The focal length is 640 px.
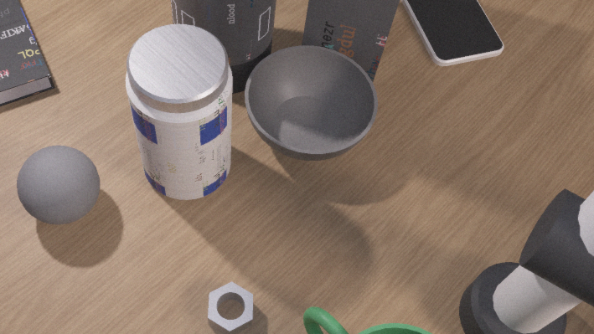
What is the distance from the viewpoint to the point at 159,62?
0.419 meters

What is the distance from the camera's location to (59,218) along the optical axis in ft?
1.534

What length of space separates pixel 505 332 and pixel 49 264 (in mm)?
337

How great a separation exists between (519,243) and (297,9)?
303mm

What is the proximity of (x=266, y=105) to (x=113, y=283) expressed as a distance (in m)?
0.199

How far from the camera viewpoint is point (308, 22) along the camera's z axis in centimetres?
54.4

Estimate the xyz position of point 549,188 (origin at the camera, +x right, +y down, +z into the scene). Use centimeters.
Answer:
(21.6, 1.9, 56.3)

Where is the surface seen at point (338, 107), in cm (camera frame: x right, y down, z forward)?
(3.6, -5.3, 57.5)

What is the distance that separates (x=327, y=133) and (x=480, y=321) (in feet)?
0.658

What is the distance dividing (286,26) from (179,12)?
5.68 inches

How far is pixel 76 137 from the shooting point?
0.541 meters

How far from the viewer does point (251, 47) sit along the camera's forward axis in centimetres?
53.6

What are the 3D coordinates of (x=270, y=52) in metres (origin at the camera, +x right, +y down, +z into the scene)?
(-0.024, -0.103, 0.579)

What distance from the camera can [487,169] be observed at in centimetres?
56.6

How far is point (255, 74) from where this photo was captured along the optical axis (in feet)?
1.778

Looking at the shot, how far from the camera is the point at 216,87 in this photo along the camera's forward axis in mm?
415

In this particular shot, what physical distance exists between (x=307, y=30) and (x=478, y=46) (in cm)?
18.1

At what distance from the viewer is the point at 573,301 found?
1.309 ft
